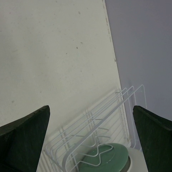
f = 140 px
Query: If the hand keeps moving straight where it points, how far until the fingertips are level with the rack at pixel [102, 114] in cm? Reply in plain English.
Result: Approximately 18.7 centimetres.
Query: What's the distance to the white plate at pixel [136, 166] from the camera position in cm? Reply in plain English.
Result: The depth is 35.8 centimetres.
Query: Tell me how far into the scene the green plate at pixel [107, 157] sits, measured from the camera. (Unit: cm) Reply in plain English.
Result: About 37.6 centimetres from the camera.
